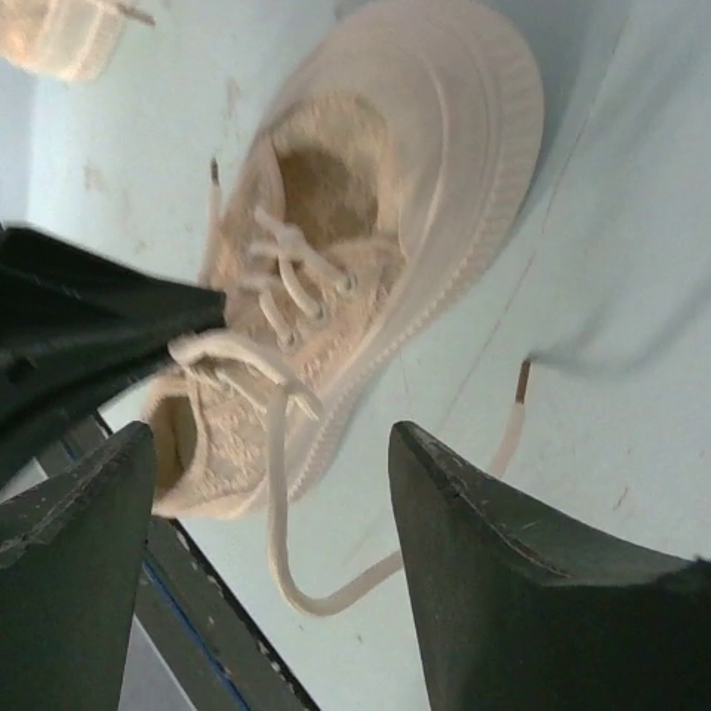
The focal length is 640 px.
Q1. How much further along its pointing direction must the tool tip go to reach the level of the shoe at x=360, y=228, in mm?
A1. ~98 millimeters.

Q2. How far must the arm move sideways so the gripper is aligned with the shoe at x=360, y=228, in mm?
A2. 32 millimeters to the right.

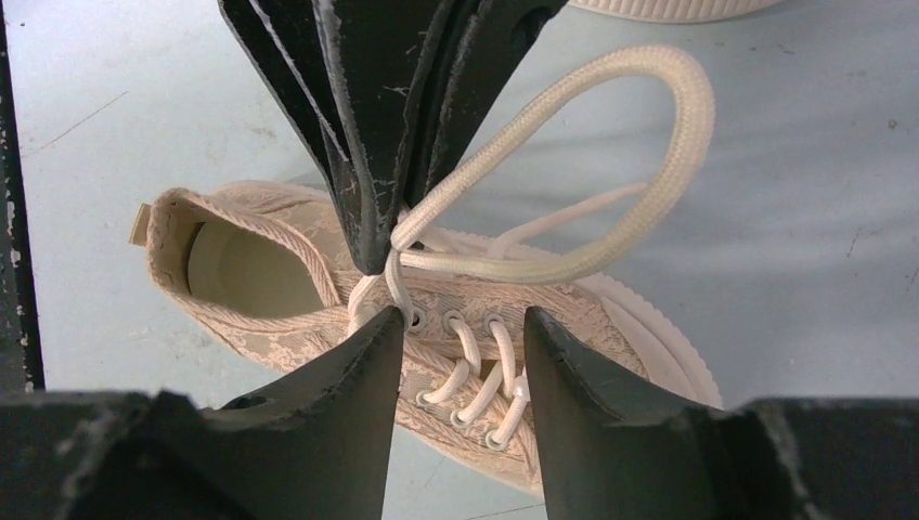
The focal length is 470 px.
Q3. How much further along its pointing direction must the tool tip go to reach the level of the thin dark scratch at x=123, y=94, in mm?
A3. ~161 millimeters.

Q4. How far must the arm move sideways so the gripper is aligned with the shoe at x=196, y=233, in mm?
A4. 99 millimeters to the left.

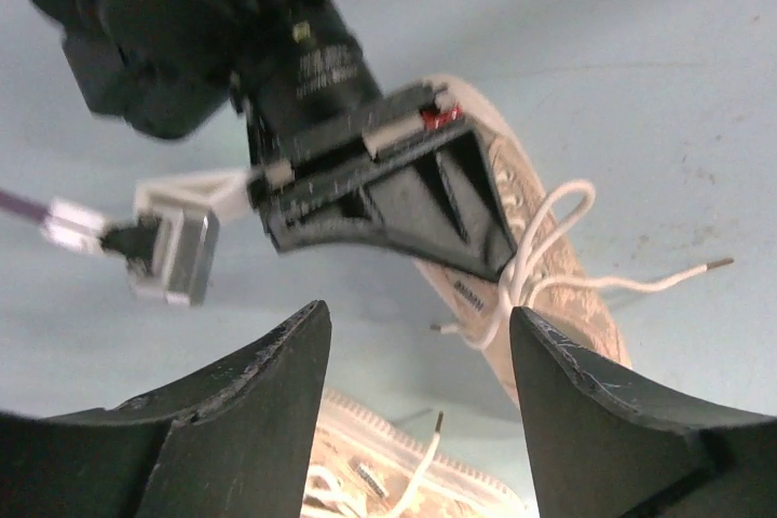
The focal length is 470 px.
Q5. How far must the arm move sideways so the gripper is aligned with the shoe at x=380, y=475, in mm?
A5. 24 millimeters to the left.

